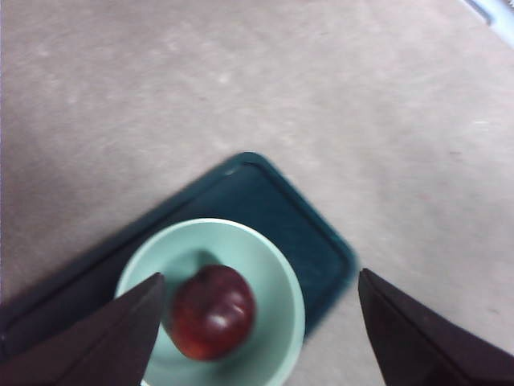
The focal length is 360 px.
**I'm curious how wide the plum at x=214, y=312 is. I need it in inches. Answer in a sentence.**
A grasp on the plum at x=214, y=312 requires a jaw opening of about 2.5 in.

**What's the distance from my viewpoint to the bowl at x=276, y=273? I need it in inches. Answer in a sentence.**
The z-distance from the camera to the bowl at x=276, y=273 is 10.9 in.

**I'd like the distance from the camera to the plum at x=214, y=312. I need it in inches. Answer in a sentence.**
The picture puts the plum at x=214, y=312 at a depth of 9.9 in.

